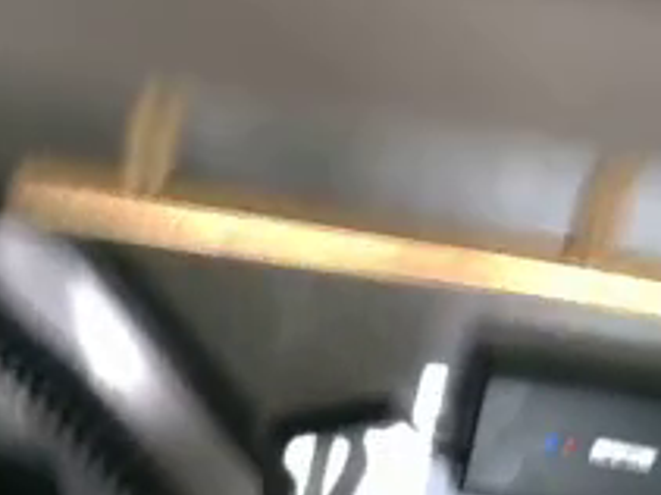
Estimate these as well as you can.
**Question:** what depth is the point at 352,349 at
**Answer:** 71.3 cm.

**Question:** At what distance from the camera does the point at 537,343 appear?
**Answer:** 71.3 cm.

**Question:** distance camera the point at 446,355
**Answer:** 71.4 cm.

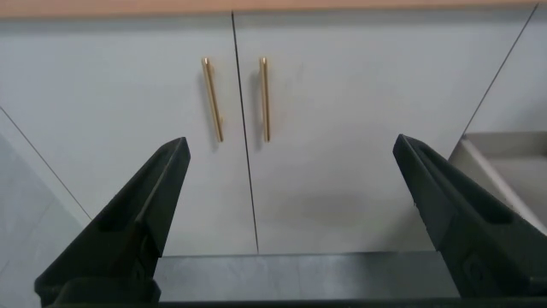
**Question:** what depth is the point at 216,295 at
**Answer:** 82.6 cm.

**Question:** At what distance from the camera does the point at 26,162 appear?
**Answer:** 51.6 cm.

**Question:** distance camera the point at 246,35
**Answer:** 37.0 cm.

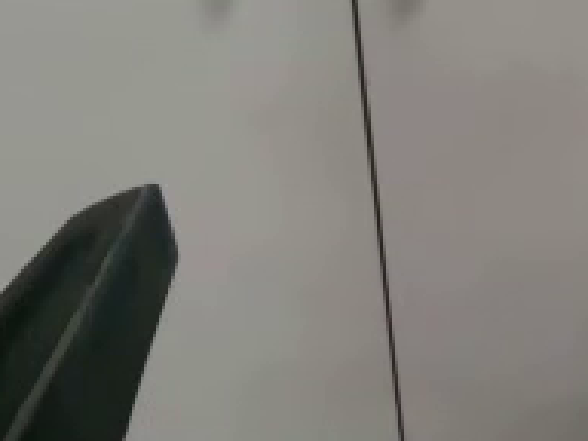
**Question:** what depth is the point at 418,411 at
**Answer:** 60.8 cm.

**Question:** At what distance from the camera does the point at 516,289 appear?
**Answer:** 53.2 cm.

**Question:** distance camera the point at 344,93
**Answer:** 46.0 cm.

